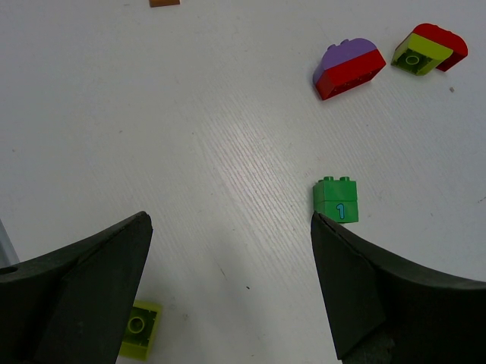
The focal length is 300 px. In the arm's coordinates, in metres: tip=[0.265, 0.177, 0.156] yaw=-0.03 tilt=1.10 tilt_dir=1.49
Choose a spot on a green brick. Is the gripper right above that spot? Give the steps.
Green brick: pixel (343, 211)
Going straight down, the gripper lands at: (222, 233)
Error right in the picture: about 0.108 m
Error up in the picture: about 0.019 m
Picture right, in the arm's axes = (cos(yaw), sin(yaw)) = (cos(-0.03), sin(-0.03)) = (1.000, -0.030)
Picture up, in the arm's axes = (-sin(yaw), cos(yaw)) = (0.030, 1.000)
Move = error right * picture right + error up * picture up = 0.108 * (1.000, -0.030) + 0.019 * (0.030, 1.000) = (0.109, 0.016) m
Target = tip + move = (0.265, 0.177) + (0.109, 0.016) = (0.374, 0.193) m
Length of the move = sqrt(0.109^2 + 0.016^2) = 0.110 m
Lined up (within 0.02 m)? 0.110 >= 0.02, so no
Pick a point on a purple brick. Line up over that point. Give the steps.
Purple brick: pixel (350, 49)
Going straight down, the gripper lands at: (222, 233)
Error right in the picture: about 0.124 m
Error up in the picture: about 0.184 m
Picture right, in the arm's axes = (cos(yaw), sin(yaw)) = (cos(-0.03), sin(-0.03)) = (1.000, -0.030)
Picture up, in the arm's axes = (-sin(yaw), cos(yaw)) = (0.030, 1.000)
Move = error right * picture right + error up * picture up = 0.124 * (1.000, -0.030) + 0.184 * (0.030, 1.000) = (0.130, 0.180) m
Target = tip + move = (0.265, 0.177) + (0.130, 0.180) = (0.395, 0.357) m
Length of the move = sqrt(0.130^2 + 0.180^2) = 0.222 m
Already lined up (within 0.02 m)? 0.222 >= 0.02, so no
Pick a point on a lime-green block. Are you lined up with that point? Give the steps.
Lime-green block: pixel (419, 54)
Going straight down, the gripper lands at: (222, 233)
Error right in the picture: about 0.204 m
Error up in the picture: about 0.190 m
Picture right, in the arm's axes = (cos(yaw), sin(yaw)) = (cos(-0.03), sin(-0.03)) = (1.000, -0.030)
Picture up, in the arm's axes = (-sin(yaw), cos(yaw)) = (0.030, 1.000)
Move = error right * picture right + error up * picture up = 0.204 * (1.000, -0.030) + 0.190 * (0.030, 1.000) = (0.210, 0.184) m
Target = tip + move = (0.265, 0.177) + (0.210, 0.184) = (0.475, 0.361) m
Length of the move = sqrt(0.210^2 + 0.184^2) = 0.279 m
Lined up (within 0.02 m)? 0.279 >= 0.02, so no
